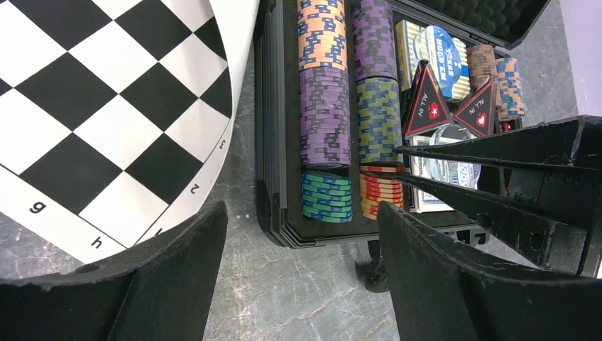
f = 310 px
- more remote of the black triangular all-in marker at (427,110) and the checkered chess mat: The black triangular all-in marker.
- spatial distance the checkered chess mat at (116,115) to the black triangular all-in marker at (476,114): 12.3 inches.
